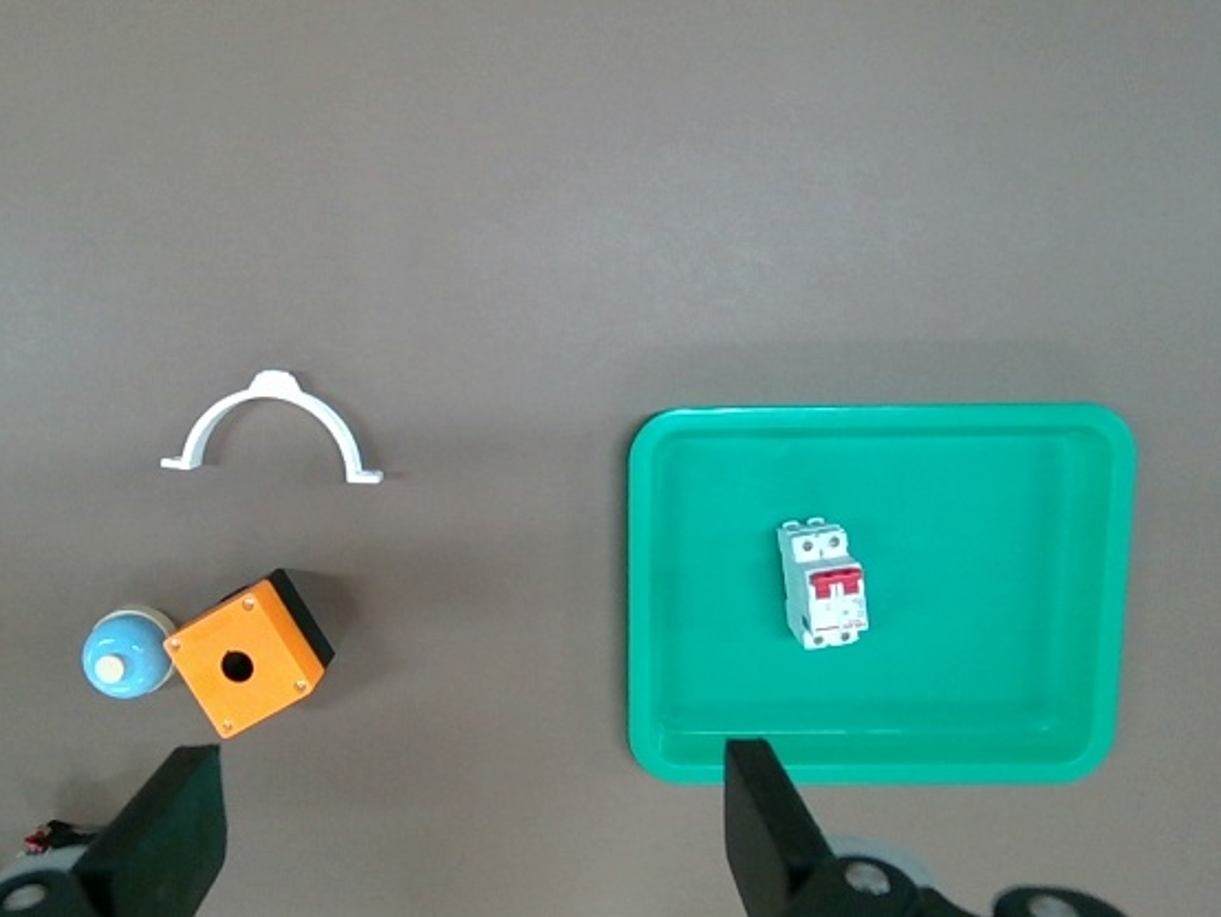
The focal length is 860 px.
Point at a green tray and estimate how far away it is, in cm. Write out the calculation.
Pixel: (988, 514)
Edge pixels: (631, 592), (1122, 592)
Span in pixels = 1122 - 631 = 491 px
True span: about 32.8 cm
Distance = focal length * true span / span in pixels = 860 * 32.8 / 491 = 57.5 cm
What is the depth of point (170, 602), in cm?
61.8
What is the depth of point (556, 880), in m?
0.638
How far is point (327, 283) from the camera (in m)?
0.583
